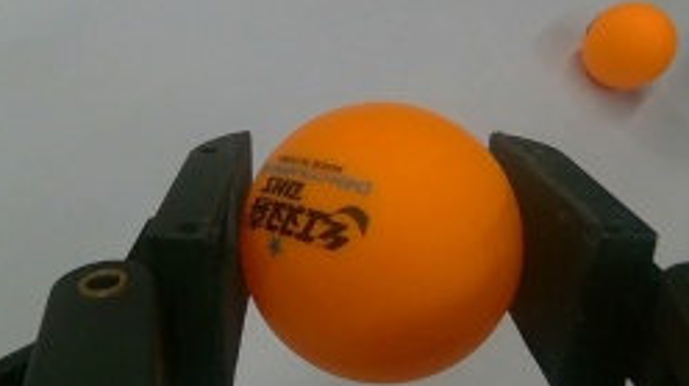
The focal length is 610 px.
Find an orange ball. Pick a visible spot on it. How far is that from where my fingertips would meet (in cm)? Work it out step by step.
Where the fingertips would meet: at (362, 185), depth: about 11.2 cm
Orange ball: at (629, 43), depth: about 27.0 cm
Forward = object depth - fingertip depth = 27.0 - 11.2 = 15.8 cm
Right of the fingertips: about 13.4 cm
Down from the fingertips: about -6.1 cm
Straight-line distance = sqrt(forward^2 + right^2 + down^2) = sqrt(15.8^2 + 13.4^2 + (-6.1)^2) = 21.6 cm
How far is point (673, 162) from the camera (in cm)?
28.4
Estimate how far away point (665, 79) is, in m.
0.309
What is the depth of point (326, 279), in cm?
8.0
